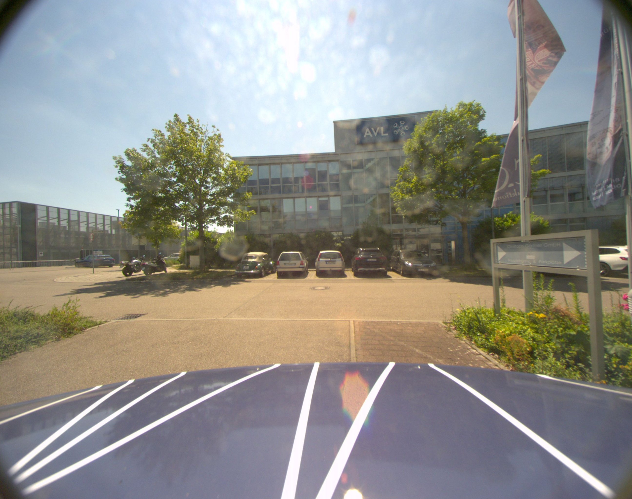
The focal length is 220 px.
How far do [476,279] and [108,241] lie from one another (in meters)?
55.4

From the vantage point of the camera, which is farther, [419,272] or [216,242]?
[216,242]

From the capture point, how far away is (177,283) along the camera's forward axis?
37.6 ft

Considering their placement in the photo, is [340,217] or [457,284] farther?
[340,217]

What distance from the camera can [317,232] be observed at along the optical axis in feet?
62.3

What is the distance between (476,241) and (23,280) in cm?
3220

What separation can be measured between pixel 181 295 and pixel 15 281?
14359mm

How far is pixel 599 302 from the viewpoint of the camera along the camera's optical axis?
7.12ft

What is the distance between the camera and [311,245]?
1827cm

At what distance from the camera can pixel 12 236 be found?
99.2 ft

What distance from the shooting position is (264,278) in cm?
1304

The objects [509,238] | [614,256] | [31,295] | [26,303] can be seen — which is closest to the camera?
[26,303]

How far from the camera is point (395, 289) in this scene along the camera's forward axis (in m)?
9.36

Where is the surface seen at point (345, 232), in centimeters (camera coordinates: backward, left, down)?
(-2339, -299, -203)

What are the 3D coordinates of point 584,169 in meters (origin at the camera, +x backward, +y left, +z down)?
(-18.65, -22.42, -6.94)

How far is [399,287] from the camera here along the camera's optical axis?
9.91 metres

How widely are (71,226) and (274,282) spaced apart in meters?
44.6

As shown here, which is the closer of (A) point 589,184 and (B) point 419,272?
(B) point 419,272

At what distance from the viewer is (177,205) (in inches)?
583

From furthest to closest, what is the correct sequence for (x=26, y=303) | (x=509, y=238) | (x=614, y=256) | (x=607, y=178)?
(x=607, y=178), (x=509, y=238), (x=614, y=256), (x=26, y=303)

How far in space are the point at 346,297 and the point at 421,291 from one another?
320cm

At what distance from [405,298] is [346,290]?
2.48m

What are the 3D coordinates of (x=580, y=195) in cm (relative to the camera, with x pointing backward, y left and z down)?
(-1907, -2262, -484)
